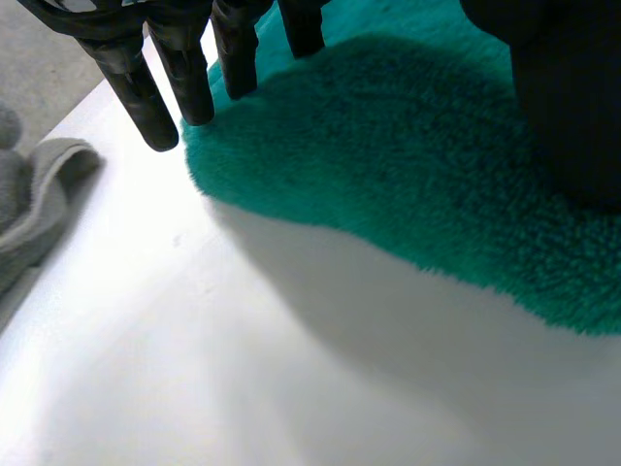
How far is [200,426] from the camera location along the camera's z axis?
143 mm

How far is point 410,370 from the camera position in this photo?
120 millimetres

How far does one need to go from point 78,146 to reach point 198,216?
0.566 feet

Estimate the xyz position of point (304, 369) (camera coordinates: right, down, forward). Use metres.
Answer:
(-0.003, 0.047, 0.134)

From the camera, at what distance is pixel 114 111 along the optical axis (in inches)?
16.80

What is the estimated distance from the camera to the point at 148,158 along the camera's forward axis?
0.291 meters

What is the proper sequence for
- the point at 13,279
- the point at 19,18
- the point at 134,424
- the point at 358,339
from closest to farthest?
the point at 358,339 < the point at 134,424 < the point at 13,279 < the point at 19,18

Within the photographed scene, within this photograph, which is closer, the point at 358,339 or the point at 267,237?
the point at 358,339

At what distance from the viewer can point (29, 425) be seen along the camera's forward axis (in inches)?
7.33

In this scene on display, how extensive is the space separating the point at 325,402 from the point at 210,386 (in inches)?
1.99

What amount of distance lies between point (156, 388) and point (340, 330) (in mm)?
86

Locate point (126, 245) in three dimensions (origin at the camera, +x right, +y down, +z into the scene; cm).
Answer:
(-11.5, 0.5, 23.5)

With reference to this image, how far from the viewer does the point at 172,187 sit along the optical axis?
245mm

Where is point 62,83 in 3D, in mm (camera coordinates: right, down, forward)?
(-374, -231, 567)

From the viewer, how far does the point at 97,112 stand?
475 mm

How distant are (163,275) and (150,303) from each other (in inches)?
0.62

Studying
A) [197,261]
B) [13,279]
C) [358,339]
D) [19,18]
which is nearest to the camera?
[358,339]

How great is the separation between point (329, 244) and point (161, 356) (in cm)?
9.0

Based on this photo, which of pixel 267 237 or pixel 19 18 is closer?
pixel 267 237

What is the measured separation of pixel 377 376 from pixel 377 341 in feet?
0.037

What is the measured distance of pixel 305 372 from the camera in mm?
133

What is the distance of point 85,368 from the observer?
0.623 ft
